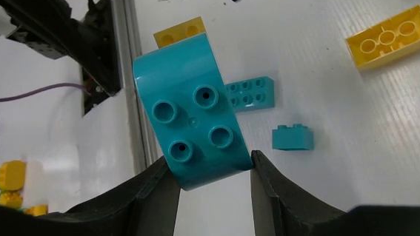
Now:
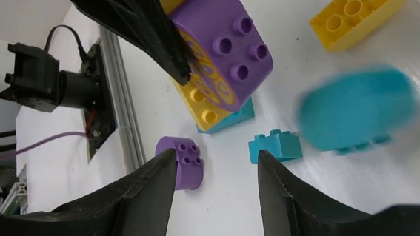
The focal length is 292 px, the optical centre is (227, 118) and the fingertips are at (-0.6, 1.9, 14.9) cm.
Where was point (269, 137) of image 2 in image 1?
[290, 128]
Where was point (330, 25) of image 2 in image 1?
[364, 47]
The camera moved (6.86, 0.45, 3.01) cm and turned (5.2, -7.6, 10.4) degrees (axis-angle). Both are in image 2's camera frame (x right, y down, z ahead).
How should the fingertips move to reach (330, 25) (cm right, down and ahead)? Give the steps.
In image 1: (364, 47)
Lens distortion: small
With the camera's turn undone = (364, 47) rotated by (-5.2, 7.6, -10.4) degrees = (397, 42)
Parallax in x = 397 - 330 = 67 px
Pixels from centre = 397 - 227 = 170 px
Depth = (focal length * move right - pixels from centre * move ahead) / parallax = (292 * 6.86 - 170 * 3.01) / 67 = (2003.12 - 511.7) / 67 = 1491.42 / 67 = 22.3 cm
Right of the camera = (x - centre x) * depth / focal length = (330 - 227) * 22.3 / 292 = 7.9 cm
Down from the camera = (y - centre y) * depth / focal length = (25 - 118) * 22.3 / 292 = -7.1 cm
From the fingertips = (right, down, depth) - fingertips = (7.9, -7.1, 22.3) - (-0.6, 1.9, 14.9) = (8.5, -9.0, 7.4) cm
If I closed now, would that point be between the fingertips? no
